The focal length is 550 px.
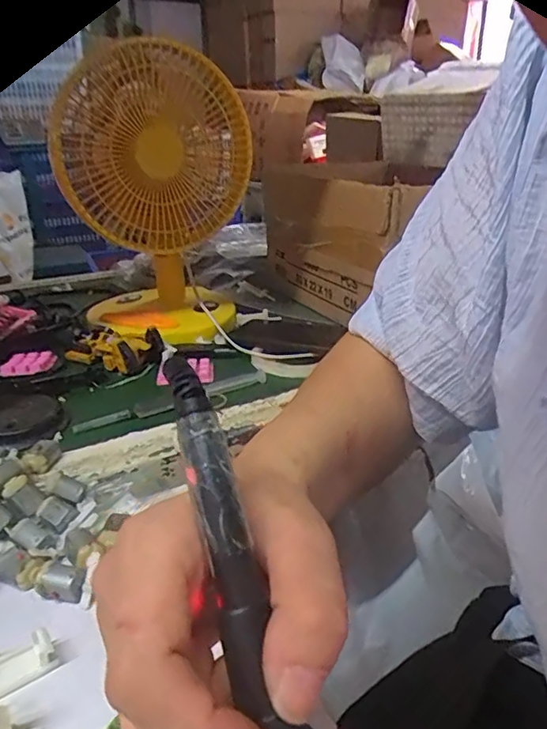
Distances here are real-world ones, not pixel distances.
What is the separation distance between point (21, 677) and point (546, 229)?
0.330 metres

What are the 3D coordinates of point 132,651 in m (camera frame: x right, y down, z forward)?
(-0.036, 0.072, 0.138)

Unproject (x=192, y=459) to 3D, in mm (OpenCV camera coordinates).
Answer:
(-26, 30, 174)

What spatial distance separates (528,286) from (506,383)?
0.142 feet

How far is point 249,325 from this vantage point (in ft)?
2.320

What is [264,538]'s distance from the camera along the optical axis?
178 mm

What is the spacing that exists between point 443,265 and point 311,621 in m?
0.211

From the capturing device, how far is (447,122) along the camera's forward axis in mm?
1101

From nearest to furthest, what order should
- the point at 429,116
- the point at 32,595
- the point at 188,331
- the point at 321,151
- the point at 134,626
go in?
the point at 134,626, the point at 32,595, the point at 188,331, the point at 429,116, the point at 321,151

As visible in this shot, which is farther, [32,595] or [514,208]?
[32,595]

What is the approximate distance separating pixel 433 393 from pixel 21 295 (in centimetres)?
71.6

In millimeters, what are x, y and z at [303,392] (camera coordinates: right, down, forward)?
(19, 18, 345)

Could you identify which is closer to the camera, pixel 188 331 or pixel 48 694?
pixel 48 694

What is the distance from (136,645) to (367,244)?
0.534 meters

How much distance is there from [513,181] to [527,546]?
159 millimetres

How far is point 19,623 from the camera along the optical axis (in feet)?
1.030

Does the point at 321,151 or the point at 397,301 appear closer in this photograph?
the point at 397,301

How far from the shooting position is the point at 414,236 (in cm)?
33.4

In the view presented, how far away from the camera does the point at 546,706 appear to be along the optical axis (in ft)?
0.903

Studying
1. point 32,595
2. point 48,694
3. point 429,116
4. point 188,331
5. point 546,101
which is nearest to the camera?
point 546,101

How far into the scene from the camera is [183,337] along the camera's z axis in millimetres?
661

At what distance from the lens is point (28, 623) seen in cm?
31.5

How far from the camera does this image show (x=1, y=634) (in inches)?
12.12
